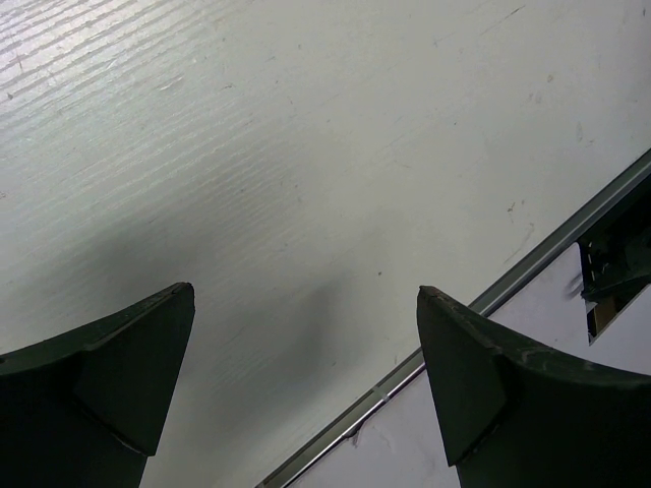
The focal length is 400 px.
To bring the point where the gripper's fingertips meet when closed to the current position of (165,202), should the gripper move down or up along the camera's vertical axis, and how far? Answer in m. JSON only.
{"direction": "up", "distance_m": 0.037}

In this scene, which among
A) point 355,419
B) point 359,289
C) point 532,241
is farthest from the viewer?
point 532,241

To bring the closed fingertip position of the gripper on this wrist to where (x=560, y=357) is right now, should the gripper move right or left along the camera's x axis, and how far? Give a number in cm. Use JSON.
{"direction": "right", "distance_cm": 5.5}

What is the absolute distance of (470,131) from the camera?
0.784 feet

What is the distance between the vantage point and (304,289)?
217mm

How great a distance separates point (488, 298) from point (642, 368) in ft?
0.916

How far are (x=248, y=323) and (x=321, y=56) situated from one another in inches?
5.39

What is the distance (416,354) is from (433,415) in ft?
0.185

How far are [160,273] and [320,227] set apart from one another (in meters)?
0.082

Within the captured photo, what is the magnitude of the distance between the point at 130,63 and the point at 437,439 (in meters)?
0.304

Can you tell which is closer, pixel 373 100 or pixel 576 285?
pixel 373 100

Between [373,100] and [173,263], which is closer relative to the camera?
[173,263]

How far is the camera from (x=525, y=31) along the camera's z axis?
0.238 meters

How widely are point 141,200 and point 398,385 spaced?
195 mm

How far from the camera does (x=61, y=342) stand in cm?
9.0

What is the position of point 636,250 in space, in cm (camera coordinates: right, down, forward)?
(26.8, 0.2, 33.2)

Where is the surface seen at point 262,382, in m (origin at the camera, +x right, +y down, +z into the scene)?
(-0.030, 0.075, 0.220)

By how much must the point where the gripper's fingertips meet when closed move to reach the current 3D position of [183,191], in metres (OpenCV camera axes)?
(-0.054, -0.042, 0.028)

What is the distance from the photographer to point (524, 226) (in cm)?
28.1

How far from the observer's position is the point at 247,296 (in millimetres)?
203

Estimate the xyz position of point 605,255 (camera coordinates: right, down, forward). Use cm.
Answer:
(23.5, 0.6, 32.3)

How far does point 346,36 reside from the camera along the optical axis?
19.1 centimetres

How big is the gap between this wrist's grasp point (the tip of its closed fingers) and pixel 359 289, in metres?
0.089

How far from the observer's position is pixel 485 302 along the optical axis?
28.2cm

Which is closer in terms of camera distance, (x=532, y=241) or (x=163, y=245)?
(x=163, y=245)

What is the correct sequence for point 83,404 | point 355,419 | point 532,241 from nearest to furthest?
point 83,404
point 355,419
point 532,241

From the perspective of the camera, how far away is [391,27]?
0.656ft
